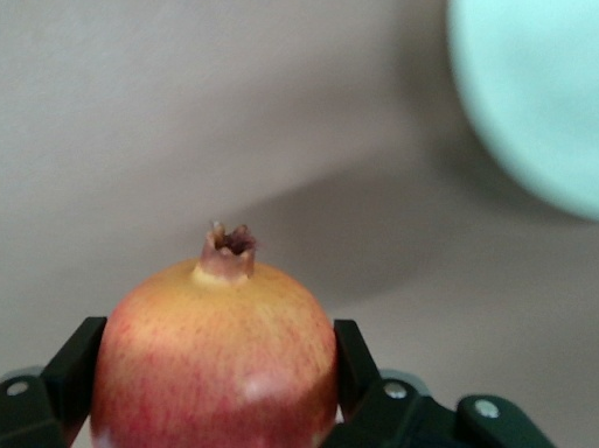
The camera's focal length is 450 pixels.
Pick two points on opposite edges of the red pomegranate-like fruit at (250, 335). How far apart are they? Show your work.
True span ≈ 6.7 cm
Edge pixels: (103, 335), (333, 335)
Apparent span = 333 - 103 = 230 px
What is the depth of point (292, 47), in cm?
24.1
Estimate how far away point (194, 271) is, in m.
0.131
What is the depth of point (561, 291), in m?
0.272
